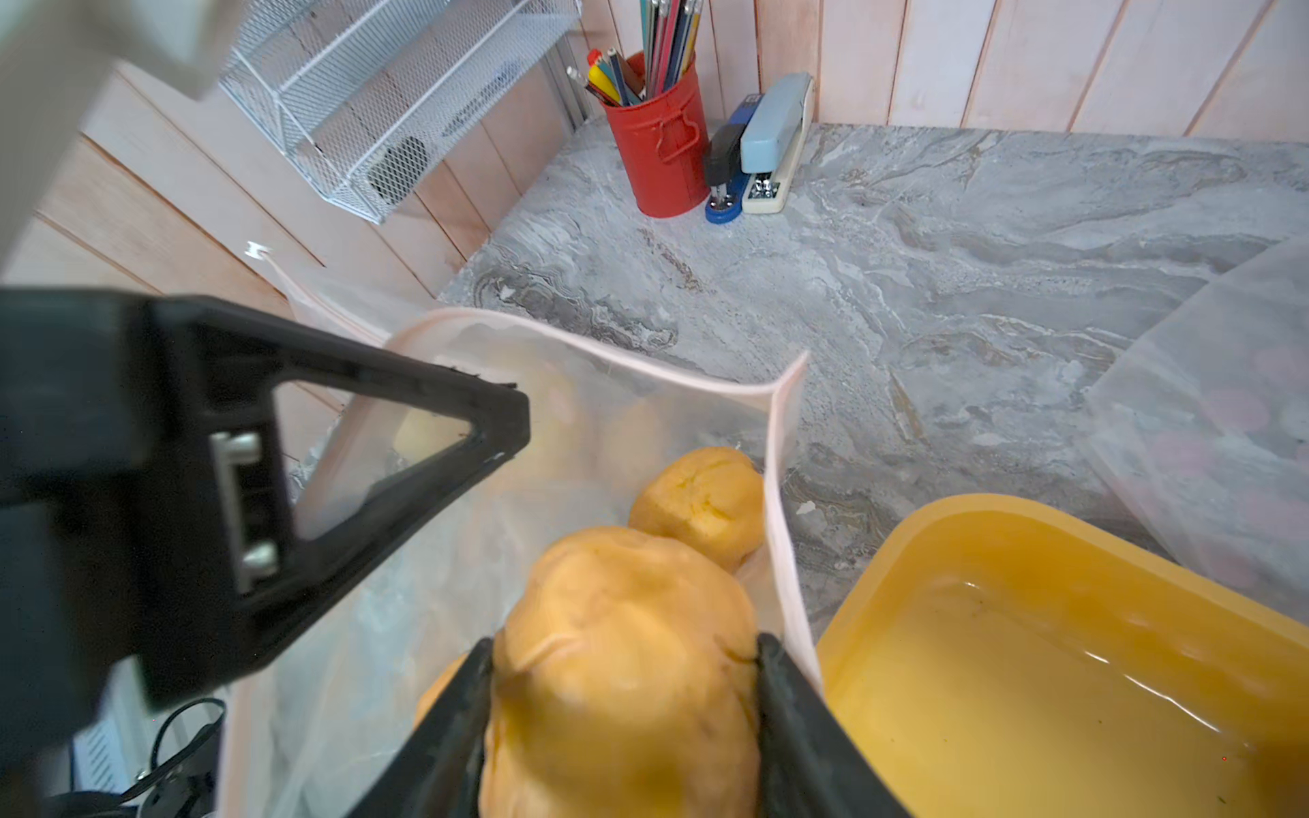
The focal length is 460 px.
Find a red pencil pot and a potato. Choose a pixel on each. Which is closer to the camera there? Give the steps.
Red pencil pot: at (661, 134), depth ≈ 42.5 cm
Potato: at (624, 711), depth ≈ 7.8 cm
Depths: 7.8 < 42.5
Closer to the camera: potato
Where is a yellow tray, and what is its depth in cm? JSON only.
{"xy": [1047, 674], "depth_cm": 22.5}
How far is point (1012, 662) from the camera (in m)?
0.23
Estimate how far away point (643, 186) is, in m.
0.48
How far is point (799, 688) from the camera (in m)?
0.08
